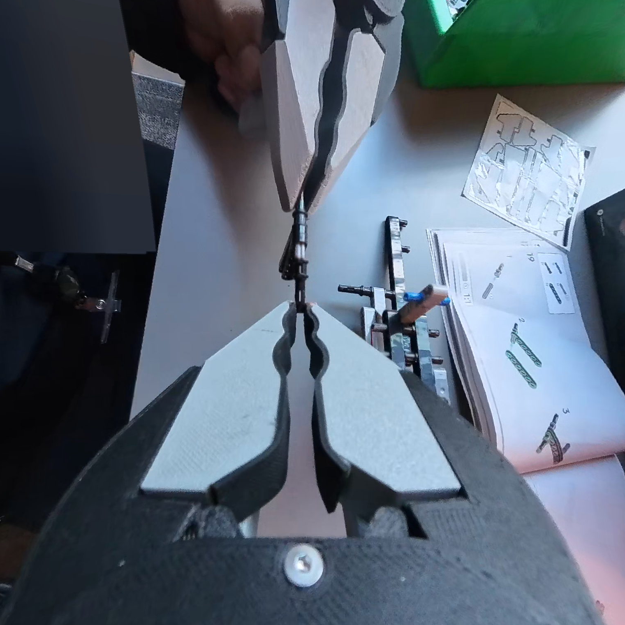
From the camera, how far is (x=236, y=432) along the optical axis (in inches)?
2.88

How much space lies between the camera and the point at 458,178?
295 millimetres

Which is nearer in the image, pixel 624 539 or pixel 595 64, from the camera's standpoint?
pixel 624 539

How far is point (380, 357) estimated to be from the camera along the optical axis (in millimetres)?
101

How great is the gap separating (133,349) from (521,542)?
37.5cm

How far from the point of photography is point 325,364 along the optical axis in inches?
3.86

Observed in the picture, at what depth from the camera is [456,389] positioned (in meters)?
0.25

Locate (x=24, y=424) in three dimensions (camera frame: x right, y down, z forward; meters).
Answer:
(-0.264, 0.103, 0.287)

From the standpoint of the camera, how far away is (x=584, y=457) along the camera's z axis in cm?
24.2

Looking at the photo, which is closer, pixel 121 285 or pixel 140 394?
pixel 140 394

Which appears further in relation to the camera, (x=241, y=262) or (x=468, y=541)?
(x=241, y=262)

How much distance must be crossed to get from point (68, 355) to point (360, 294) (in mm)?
279

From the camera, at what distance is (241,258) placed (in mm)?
233

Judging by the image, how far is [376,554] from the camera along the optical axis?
4.9cm

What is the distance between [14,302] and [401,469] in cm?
31.1

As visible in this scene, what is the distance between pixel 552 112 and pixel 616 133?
3.01 inches

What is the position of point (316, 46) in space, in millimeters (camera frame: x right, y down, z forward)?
(1, -115, 154)
